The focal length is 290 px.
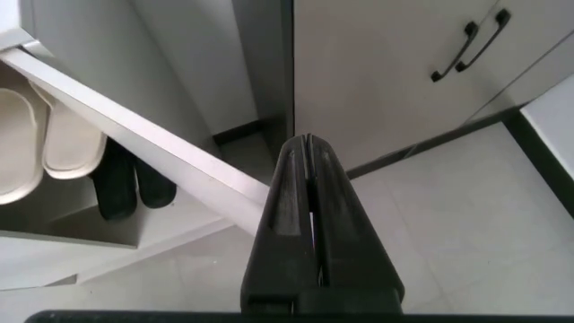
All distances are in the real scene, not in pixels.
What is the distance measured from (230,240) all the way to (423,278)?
0.67m

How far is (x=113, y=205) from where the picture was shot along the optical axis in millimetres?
616

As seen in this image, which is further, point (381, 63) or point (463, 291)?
point (463, 291)

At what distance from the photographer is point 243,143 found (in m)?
1.14

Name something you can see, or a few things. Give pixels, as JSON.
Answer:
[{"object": "open door", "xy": [134, 121]}]

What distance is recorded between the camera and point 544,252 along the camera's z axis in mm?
986

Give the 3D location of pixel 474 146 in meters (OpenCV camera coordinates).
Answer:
(0.718, -0.050, 1.098)

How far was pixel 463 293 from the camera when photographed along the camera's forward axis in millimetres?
954

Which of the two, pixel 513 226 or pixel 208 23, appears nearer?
pixel 208 23

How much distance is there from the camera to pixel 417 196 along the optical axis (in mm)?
1058

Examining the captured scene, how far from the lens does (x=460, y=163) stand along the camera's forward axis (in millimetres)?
1084

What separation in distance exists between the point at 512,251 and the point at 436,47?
36.64 inches

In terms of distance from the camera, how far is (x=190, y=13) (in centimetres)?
57.3

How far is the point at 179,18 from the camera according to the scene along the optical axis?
0.57 m

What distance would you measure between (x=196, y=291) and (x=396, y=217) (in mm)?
743

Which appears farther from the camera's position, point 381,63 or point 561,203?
point 561,203

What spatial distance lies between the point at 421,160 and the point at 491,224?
0.32 meters

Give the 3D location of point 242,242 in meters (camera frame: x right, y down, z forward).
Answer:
(-0.151, 0.292, 1.031)
